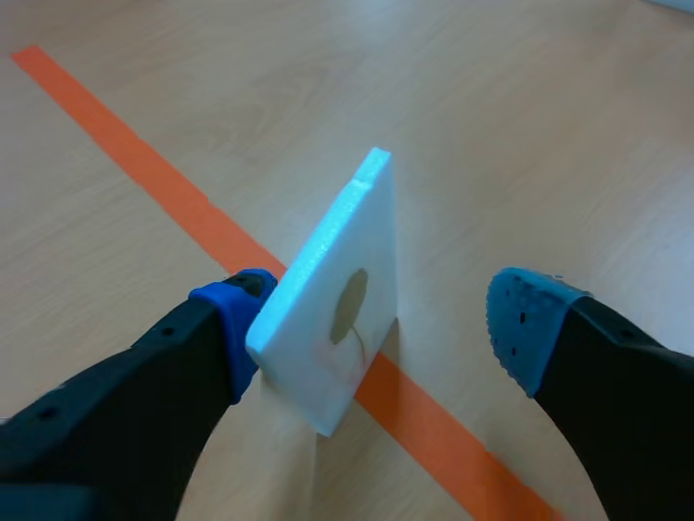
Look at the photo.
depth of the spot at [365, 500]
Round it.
about 5 inches

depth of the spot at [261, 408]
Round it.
about 6 inches

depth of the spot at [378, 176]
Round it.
about 4 inches

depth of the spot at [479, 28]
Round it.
about 10 inches

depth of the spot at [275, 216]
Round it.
about 8 inches

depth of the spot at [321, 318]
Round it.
about 4 inches

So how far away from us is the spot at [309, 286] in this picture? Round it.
about 3 inches

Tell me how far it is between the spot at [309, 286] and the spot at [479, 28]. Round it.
about 10 inches

